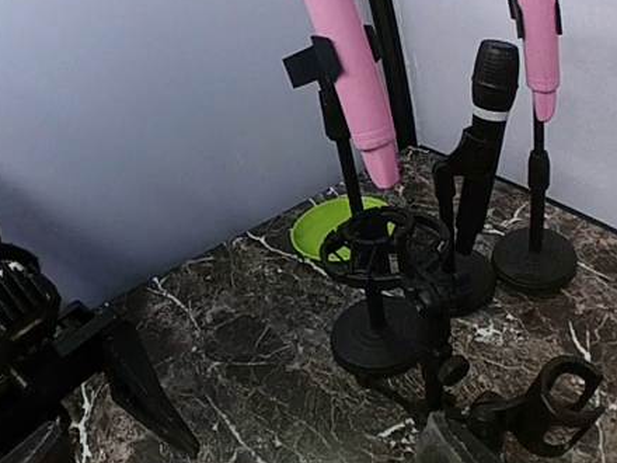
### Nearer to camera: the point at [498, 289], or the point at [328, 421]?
It's the point at [328, 421].

